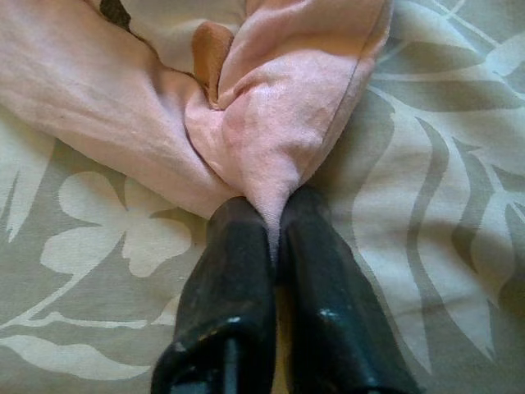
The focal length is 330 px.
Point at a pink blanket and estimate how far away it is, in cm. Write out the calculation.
Pixel: (219, 100)
Opposite edges: (25, 120), (347, 120)
Size in pixels = 347 - 25 = 322 px
Actual size: about 10.2 cm
Distance from the camera = focal length * actual size / size in pixels = 330 * 10.2 / 322 = 10.5 cm
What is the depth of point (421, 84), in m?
0.098
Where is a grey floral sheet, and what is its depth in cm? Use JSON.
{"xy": [422, 178], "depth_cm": 9.5}
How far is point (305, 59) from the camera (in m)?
0.087
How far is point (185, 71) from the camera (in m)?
0.102
